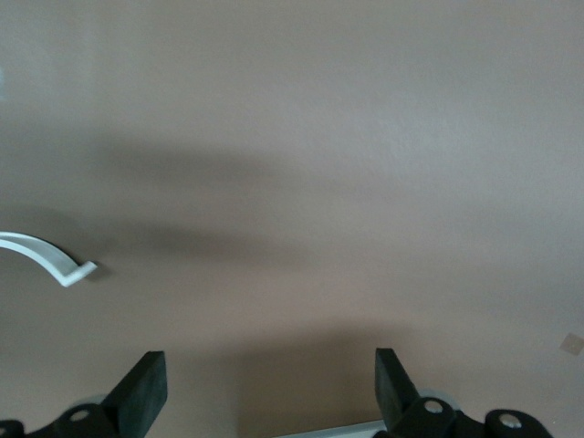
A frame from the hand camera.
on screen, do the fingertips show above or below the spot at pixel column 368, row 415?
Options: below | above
above
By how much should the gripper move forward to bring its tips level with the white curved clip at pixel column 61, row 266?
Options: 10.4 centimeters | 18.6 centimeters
18.6 centimeters
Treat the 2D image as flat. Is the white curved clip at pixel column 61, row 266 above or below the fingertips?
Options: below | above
above
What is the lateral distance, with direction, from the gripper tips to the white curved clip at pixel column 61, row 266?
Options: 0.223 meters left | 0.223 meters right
0.223 meters left
